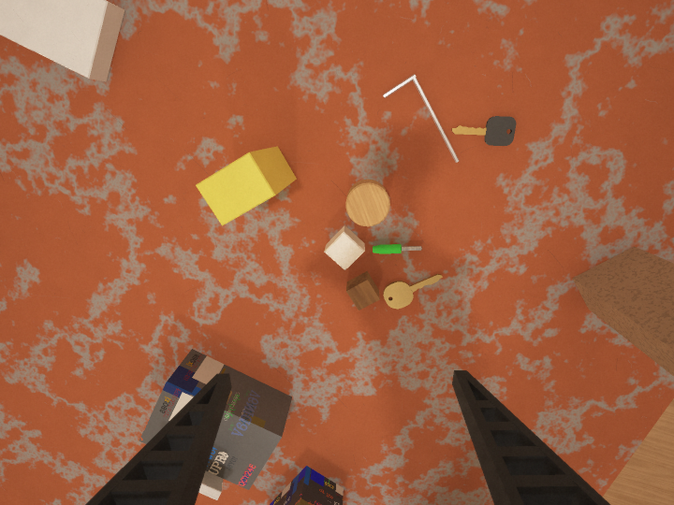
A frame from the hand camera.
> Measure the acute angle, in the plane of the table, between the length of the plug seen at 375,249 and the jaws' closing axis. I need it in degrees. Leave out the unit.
2
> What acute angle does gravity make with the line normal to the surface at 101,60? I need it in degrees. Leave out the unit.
90
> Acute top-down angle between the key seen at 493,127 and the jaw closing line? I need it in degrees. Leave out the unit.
3
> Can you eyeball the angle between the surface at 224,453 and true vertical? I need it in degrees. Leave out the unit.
90
